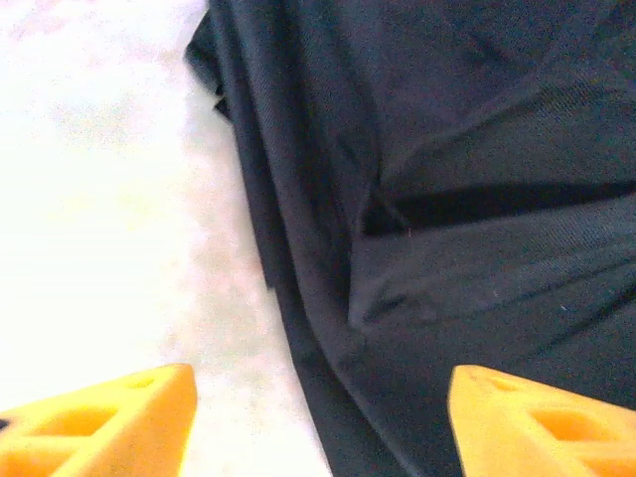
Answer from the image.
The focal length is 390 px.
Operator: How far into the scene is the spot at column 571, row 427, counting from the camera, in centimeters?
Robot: Roughly 7.2 cm.
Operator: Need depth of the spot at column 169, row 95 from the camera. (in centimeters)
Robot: Roughly 21.6 cm.
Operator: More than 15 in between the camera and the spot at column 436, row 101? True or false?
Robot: False.
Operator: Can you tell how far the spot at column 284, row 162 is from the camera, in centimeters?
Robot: Roughly 17.7 cm.
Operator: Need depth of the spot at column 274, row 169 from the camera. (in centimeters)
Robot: Roughly 17.8 cm.
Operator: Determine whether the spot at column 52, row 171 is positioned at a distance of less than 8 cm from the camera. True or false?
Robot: False.
